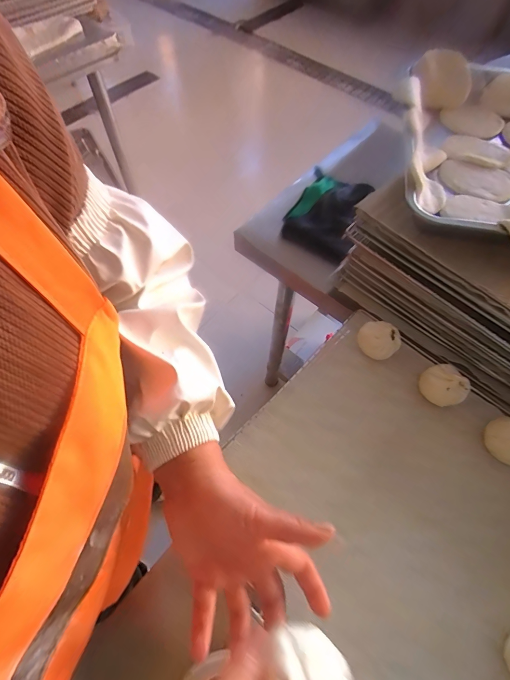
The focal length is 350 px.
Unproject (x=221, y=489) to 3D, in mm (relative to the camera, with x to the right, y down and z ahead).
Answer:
(-24, 105, 246)

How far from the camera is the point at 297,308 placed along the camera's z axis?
1368 mm

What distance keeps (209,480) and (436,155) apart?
22.78 inches

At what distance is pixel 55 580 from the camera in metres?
0.182

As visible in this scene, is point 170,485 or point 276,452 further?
point 276,452

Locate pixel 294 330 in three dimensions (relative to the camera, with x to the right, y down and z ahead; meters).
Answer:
(0.162, -0.040, 1.419)

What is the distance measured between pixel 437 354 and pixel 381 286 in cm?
12.9

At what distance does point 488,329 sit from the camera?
446 mm

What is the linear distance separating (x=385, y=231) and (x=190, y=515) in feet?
1.401

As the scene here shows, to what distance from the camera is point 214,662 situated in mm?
275

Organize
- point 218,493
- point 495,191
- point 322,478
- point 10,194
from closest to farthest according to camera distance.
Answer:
point 10,194
point 218,493
point 322,478
point 495,191

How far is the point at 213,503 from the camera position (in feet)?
0.792

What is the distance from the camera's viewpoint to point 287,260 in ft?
2.044

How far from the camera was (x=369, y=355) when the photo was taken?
50.0 centimetres

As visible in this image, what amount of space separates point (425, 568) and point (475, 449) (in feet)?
0.504

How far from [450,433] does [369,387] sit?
0.114m

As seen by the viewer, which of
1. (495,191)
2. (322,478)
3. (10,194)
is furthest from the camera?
(495,191)

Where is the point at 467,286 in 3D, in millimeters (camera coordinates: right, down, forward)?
(270, -68, 442)

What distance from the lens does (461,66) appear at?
24.97 inches

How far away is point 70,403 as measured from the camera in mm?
187

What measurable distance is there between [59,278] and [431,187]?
51.0cm

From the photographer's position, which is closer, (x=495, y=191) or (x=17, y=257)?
(x=17, y=257)

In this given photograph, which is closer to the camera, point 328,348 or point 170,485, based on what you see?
point 170,485
